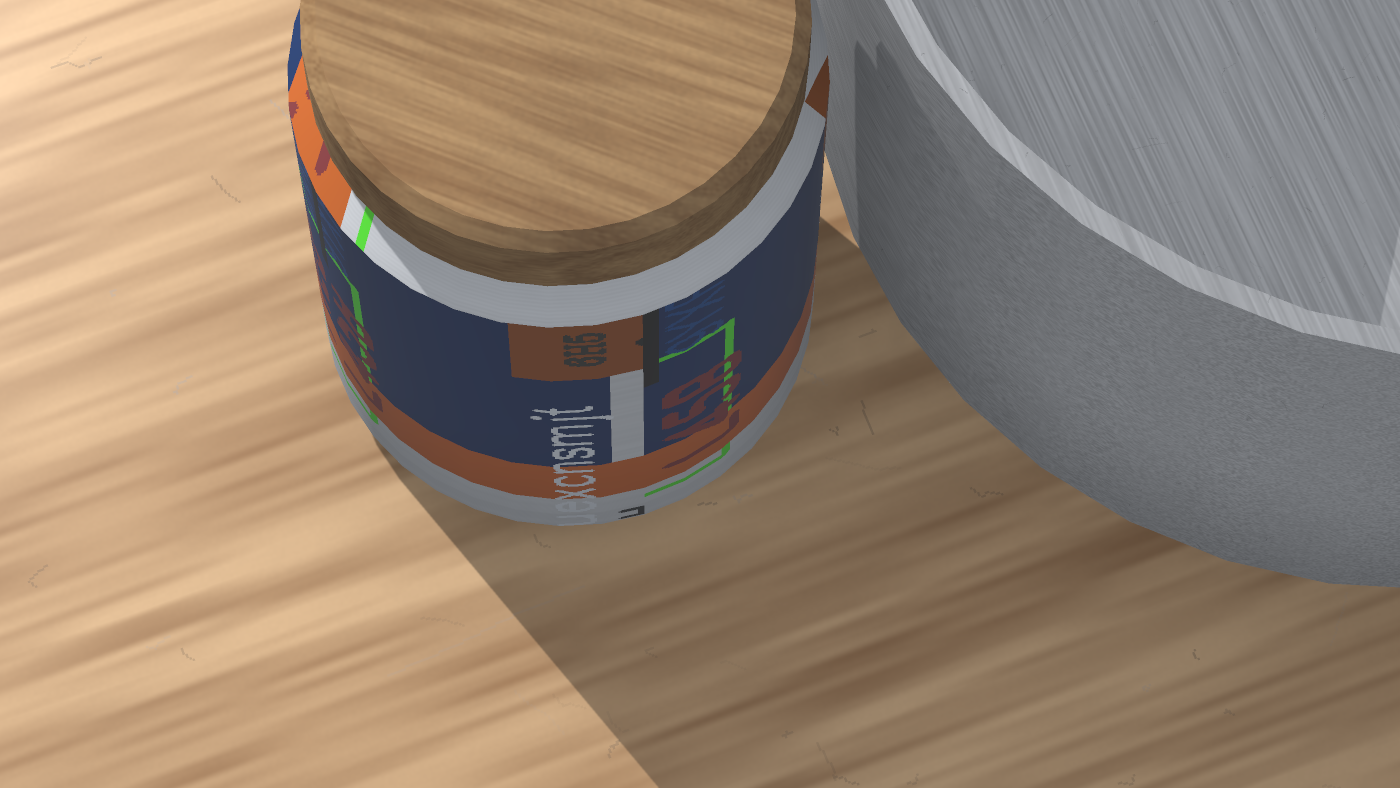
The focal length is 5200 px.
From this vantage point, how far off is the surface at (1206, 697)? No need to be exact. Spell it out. seven hundred eight millimetres
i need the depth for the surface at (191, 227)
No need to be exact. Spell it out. seven hundred thirty millimetres
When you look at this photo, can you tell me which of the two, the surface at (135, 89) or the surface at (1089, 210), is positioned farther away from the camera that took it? the surface at (135, 89)
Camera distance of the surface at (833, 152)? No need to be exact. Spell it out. seven hundred twenty-five millimetres
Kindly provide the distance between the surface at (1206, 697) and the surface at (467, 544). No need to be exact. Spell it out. one hundred three millimetres
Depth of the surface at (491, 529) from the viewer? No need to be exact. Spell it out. seven hundred fifteen millimetres
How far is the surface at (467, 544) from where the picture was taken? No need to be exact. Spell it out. seven hundred fourteen millimetres
